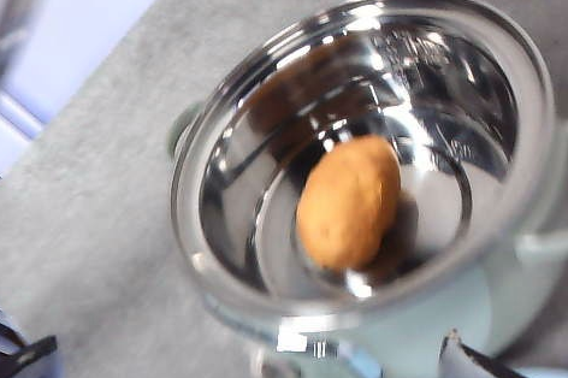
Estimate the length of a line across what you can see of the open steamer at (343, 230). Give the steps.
True size ≈ 21.5 cm
Opposite edges: (238, 328), (537, 52)
Apparent size = √((537 − 238)² + (328 − 52)²) = 407 px
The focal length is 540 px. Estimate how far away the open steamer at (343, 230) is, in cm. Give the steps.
Depth = focal length × true size / apparent size = 540 × 21.5 / 407 = 28.5 cm
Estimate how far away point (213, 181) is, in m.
0.392
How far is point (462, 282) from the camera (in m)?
0.262
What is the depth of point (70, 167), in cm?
68.5
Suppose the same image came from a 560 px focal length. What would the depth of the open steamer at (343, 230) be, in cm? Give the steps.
Depth = focal length × true size / apparent size = 560 × 21.5 / 407 = 29.6 cm
